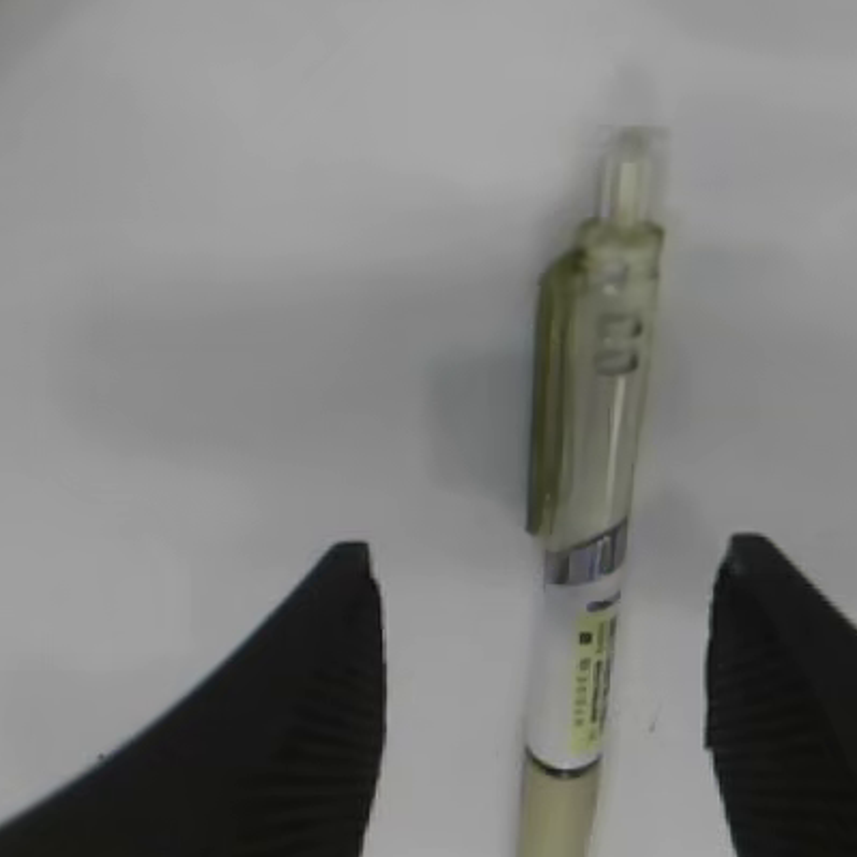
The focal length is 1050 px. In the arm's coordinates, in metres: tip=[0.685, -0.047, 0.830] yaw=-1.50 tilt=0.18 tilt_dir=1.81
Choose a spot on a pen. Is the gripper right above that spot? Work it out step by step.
Pen: at (589, 520)
Where the gripper would land: (568, 456)
Offset right in the picture ≈ 0.003 m
Offset up in the picture ≈ -0.010 m
Picture right, in the arm's axes = (cos(yaw), sin(yaw)) = (cos(-1.50), sin(-1.50)) = (0.071, -0.997)
Picture up, in the arm's axes = (-sin(yaw), cos(yaw)) = (0.997, 0.071)
Move = offset right × picture right + offset up × picture up = 0.003 × (0.071, -0.997) + (-0.010) × (0.997, 0.071) = (-0.010, -0.004) m
Target = tip + move = (0.685, -0.047) + (-0.010, -0.004) = (0.675, -0.051) m
Distance to move = √((-0.010)² + (-0.004)²) = 0.011 m
Lined up (within 0.02 m)? 0.011 < 0.02, so yes
